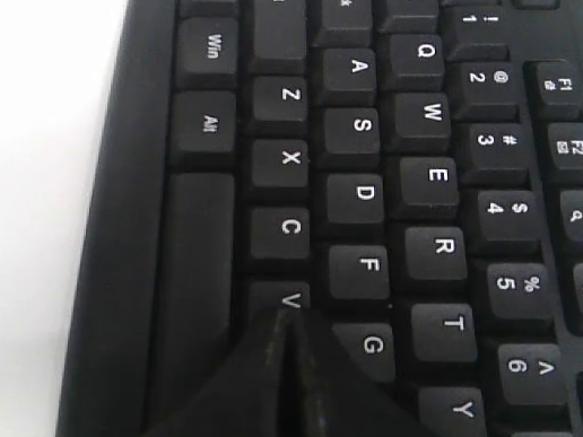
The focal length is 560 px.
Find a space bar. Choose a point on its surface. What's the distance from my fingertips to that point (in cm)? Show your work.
Where the fingertips would meet: pixel (288, 378), depth ≈ 12.0 cm
Space bar: pixel (191, 291), depth ≈ 13.1 cm
Forward = object depth - fingertip depth = 13.1 - 12.0 = 1.1 cm
Right of the fingertips ≈ -2.3 cm
Down from the fingertips ≈ -1.7 cm
Distance = √(forward² + right² + down²) = √(1.1² + (-2.3)² + (-1.7)²) = 3.1 cm
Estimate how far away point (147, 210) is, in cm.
14.0
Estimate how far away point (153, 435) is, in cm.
6.8
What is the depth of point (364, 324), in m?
0.129
